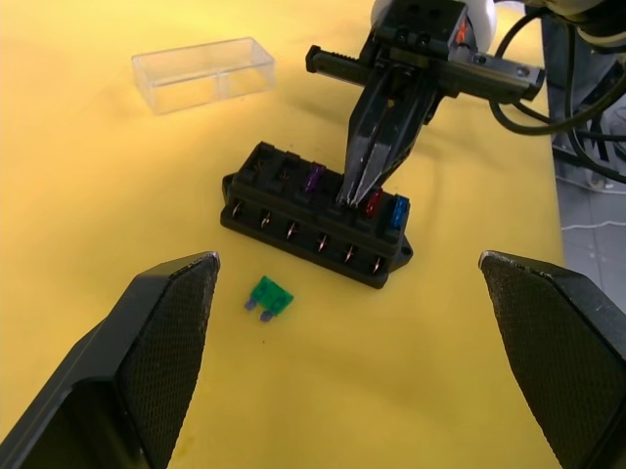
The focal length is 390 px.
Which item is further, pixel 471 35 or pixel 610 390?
pixel 471 35

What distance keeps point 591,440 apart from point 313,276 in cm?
14.5

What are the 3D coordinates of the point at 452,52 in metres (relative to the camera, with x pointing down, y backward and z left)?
(-0.086, -0.181, -0.066)

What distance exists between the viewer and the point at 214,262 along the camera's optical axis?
3.92 inches

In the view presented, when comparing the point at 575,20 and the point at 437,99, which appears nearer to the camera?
the point at 437,99

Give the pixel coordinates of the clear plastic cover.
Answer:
(204, 72)

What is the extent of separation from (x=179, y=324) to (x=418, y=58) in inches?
6.75

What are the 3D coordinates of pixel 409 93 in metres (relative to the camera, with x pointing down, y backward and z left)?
(-0.069, -0.190, -0.048)

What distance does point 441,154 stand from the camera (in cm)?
27.7

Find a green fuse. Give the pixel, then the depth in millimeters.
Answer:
(270, 297), 182 millimeters

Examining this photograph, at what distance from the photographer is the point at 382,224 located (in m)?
0.19

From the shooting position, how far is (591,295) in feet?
0.23

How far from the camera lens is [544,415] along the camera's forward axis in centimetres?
7.4

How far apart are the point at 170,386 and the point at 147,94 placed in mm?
234

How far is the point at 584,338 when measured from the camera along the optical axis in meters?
0.06

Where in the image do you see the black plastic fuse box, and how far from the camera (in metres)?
(316, 212), 0.186 metres

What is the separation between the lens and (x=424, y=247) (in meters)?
0.22

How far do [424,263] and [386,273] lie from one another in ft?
0.11

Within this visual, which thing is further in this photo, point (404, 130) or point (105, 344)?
point (404, 130)

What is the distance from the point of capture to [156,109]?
0.25 metres
